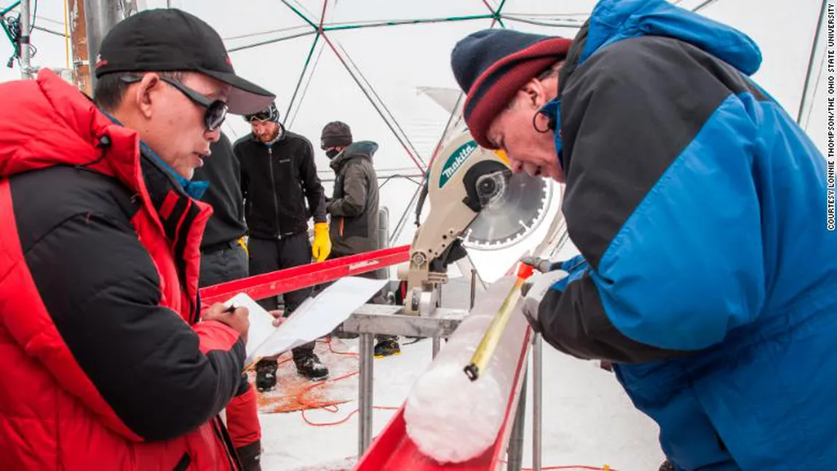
What's the minimum gripper opening that fits around the yellow measuring stick @ [496, 327]? (in centimeters) Answer: 2.2
Next: overall length of the black sunglasses @ [197, 98]. (in centimeters) Answer: 17.7
Looking at this picture, how long is the black baseball cap @ [177, 54]? (in centimeters) Answer: 26.7
What is the distance between the camera and the black baseball cap @ [177, 54]? (in centimeters) Answer: 105.5
Distance of the yellow measuring stick @ [496, 327] from the lens? (in centimeters) Answer: 101.0
